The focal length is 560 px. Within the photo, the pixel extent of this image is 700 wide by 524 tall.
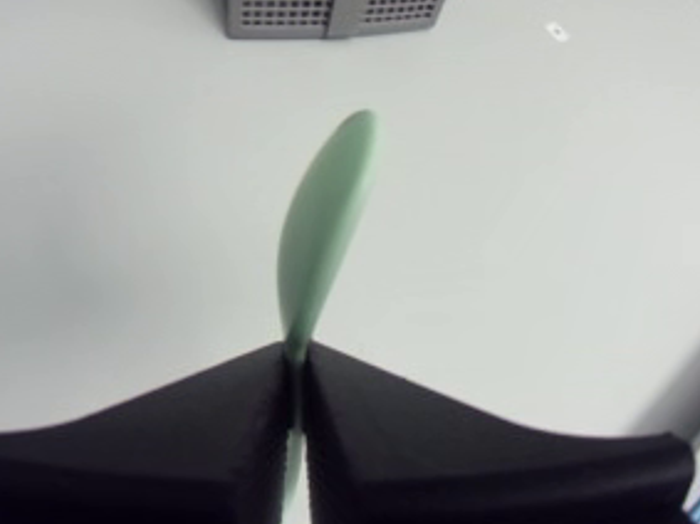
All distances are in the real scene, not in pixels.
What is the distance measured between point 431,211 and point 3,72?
27.8cm

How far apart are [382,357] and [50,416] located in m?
0.16

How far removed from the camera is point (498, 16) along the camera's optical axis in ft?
1.26

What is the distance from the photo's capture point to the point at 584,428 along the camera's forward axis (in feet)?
0.92

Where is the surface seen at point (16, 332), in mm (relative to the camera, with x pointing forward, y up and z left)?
(242, -39, 163)

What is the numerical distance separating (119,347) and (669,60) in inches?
18.62

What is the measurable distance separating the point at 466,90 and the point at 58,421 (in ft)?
1.00

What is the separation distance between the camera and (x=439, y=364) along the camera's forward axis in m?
0.28

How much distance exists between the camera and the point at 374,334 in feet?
0.91

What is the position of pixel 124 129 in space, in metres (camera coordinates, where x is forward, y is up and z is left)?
(0.293, 0.073, 0.127)

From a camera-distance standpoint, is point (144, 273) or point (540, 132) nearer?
point (144, 273)

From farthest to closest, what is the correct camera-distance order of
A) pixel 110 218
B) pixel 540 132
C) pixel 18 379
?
pixel 540 132
pixel 110 218
pixel 18 379

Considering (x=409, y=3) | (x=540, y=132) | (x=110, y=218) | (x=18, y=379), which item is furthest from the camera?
(x=540, y=132)

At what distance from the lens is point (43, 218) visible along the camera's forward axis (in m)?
0.27

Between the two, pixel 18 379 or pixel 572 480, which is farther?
pixel 18 379

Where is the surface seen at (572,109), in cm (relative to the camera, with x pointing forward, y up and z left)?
(36.2, 10.3, -15.8)

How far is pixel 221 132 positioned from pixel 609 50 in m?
0.31

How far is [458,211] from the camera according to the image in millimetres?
313

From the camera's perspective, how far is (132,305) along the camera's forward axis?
26.0cm

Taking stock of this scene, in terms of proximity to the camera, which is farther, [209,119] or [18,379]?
[209,119]

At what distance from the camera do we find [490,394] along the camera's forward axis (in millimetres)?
277

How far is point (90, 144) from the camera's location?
0.937ft

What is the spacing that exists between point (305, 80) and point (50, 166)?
15.9 cm
